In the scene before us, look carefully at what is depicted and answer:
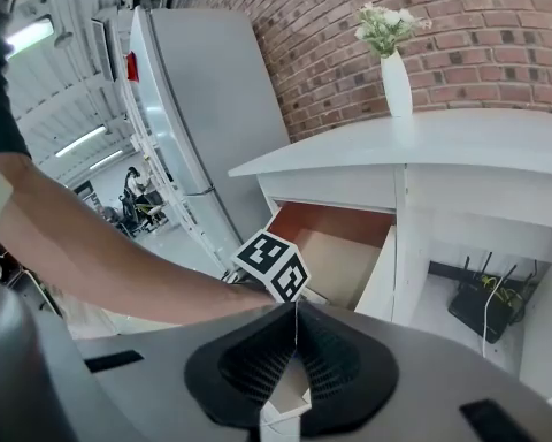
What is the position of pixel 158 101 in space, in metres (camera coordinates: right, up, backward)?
(-0.458, 0.443, -0.530)

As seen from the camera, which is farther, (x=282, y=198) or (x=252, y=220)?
(x=252, y=220)

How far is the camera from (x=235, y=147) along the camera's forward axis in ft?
2.35

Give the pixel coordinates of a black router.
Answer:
(483, 304)

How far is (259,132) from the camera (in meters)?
0.78

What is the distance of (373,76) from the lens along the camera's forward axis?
0.48m

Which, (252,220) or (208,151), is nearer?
(208,151)

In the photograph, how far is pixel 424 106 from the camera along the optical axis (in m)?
0.41

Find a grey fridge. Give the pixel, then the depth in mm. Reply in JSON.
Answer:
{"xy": [206, 115], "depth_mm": 615}

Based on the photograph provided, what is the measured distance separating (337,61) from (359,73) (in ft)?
0.37

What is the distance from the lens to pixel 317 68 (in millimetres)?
618

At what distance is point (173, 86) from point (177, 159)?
11.33 inches

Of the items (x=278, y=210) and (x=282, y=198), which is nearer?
(x=282, y=198)

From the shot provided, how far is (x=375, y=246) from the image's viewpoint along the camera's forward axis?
1.037 feet

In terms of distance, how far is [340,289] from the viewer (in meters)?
0.31

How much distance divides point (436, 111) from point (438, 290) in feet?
2.40

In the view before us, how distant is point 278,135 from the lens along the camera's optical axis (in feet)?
2.81

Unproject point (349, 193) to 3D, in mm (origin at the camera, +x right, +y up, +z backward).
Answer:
(107, 40, -242)

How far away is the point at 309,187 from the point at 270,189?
0.12 m
